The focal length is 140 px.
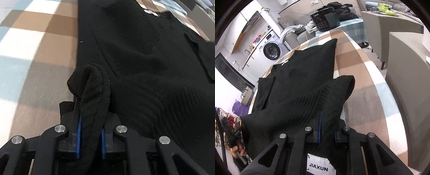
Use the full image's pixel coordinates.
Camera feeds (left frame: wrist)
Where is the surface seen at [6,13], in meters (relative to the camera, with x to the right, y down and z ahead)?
(-0.933, -0.659, 0.916)

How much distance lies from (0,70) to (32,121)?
0.083 metres

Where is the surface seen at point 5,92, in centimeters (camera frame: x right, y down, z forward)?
(-11.6, 1.1, 13.2)

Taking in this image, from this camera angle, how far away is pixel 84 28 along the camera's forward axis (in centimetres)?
21.4

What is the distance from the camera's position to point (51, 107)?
0.475 ft

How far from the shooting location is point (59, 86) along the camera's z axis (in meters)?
0.162

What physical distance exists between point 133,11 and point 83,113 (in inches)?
8.92

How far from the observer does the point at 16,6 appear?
0.715 ft

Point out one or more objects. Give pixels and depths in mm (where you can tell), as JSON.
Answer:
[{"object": "checked cloth", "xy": [31, 50], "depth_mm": 175}, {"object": "knit sweater", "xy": [152, 63]}]

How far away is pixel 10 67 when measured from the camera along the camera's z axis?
15.0cm

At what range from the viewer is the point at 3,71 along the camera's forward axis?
5.63 inches

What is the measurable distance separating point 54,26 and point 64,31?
2.1 cm

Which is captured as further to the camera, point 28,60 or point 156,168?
point 28,60

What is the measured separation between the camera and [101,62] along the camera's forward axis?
0.180 meters

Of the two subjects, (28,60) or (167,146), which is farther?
(28,60)

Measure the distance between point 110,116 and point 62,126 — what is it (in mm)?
35

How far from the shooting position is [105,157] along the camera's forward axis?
71mm

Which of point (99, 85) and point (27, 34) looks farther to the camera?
point (27, 34)
